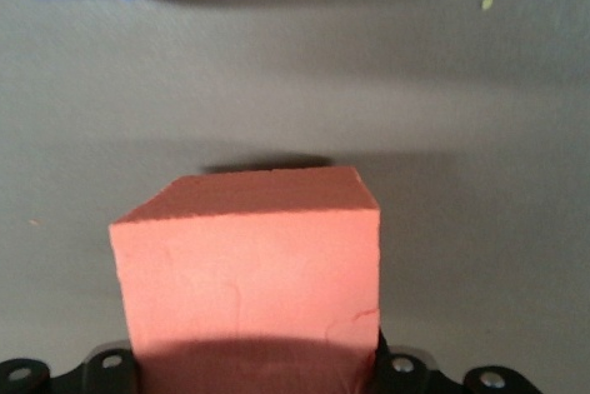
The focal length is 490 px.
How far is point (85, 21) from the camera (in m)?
0.162
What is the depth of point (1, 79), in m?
0.171
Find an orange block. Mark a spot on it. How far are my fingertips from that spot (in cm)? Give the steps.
Where the fingertips would meet: at (269, 337), depth ≈ 16.4 cm
Orange block: at (250, 268), depth ≈ 11.0 cm
Forward = object depth - fingertip depth = 11.0 - 16.4 = -5.4 cm
Right of the fingertips ≈ -0.1 cm
Down from the fingertips ≈ -3.6 cm
Total distance = √(forward² + right² + down²) = √((-5.4)² + (-0.1)² + (-3.6)²) = 6.5 cm
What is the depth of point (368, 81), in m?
0.161
